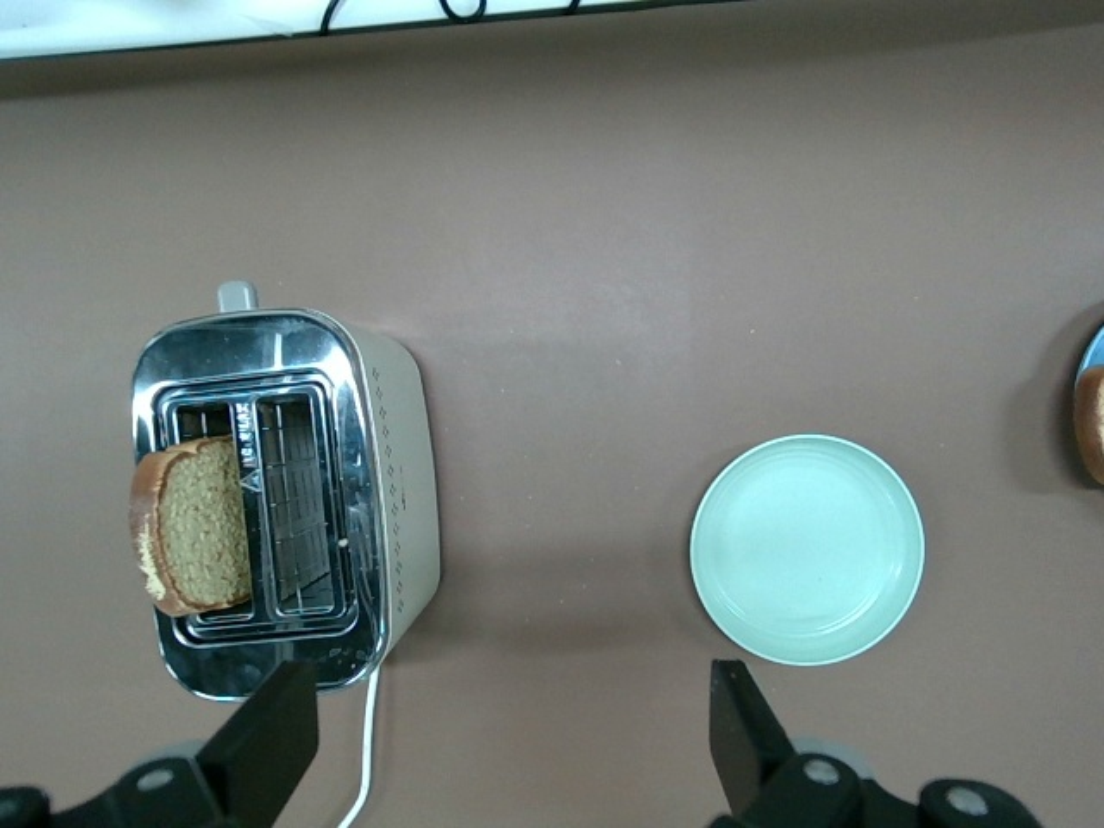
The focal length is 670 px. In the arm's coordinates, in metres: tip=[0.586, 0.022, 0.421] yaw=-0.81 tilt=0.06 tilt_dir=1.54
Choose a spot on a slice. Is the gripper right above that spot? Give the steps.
Slice: at (185, 490)
Where the gripper would land: (569, 470)
Gap right in the picture ≈ -0.221 m
Gap up in the picture ≈ 0.014 m, ignoring height (the point only appears below the landing spot because of the viewpoint)
Picture right, in the arm's axes = (cos(yaw), sin(yaw)) = (cos(-0.81), sin(-0.81)) = (0.689, -0.724)
Picture up, in the arm's axes = (-sin(yaw), cos(yaw)) = (0.724, 0.689)
Move = gap right * picture right + gap up * picture up = -0.221 * (0.689, -0.724) + 0.014 * (0.724, 0.689) = (-0.142, 0.170) m
New position = tip + move = (0.586, 0.022) + (-0.142, 0.170) = (0.444, 0.192) m
Distance to move = sqrt((-0.142)^2 + 0.170^2) = 0.222 m
Lined up (within 0.02 m)? 0.222 >= 0.02, so no
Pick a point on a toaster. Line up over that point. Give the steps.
Toaster: at (316, 397)
Where the gripper would land: (569, 470)
Gap right in the picture ≈ -0.150 m
Gap up in the picture ≈ 0.068 m
Picture right, in the arm's axes = (cos(yaw), sin(yaw)) = (cos(-0.81), sin(-0.81)) = (0.689, -0.724)
Picture up, in the arm's axes = (-sin(yaw), cos(yaw)) = (0.724, 0.689)
Move = gap right * picture right + gap up * picture up = -0.150 * (0.689, -0.724) + 0.068 * (0.724, 0.689) = (-0.054, 0.155) m
New position = tip + move = (0.586, 0.022) + (-0.054, 0.155) = (0.532, 0.177) m
Distance to move = sqrt((-0.054)^2 + 0.155^2) = 0.164 m
Lined up before moving (within 0.02 m)? 0.164 >= 0.02, so no
